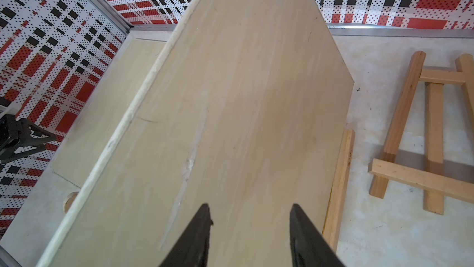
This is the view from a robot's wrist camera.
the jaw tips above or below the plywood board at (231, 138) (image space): below
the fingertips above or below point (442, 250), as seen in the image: above
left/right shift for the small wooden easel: right by 29.6 centimetres
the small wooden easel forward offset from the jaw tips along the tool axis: 12.7 centimetres
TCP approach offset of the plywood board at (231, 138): 6.6 centimetres
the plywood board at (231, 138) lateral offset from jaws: left by 1.4 centimetres
